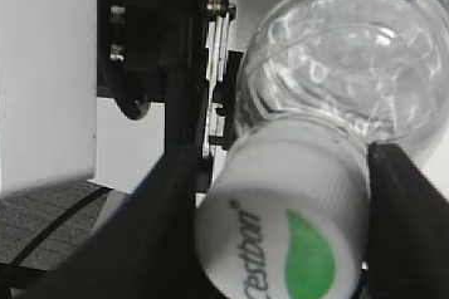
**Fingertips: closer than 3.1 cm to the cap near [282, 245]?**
yes

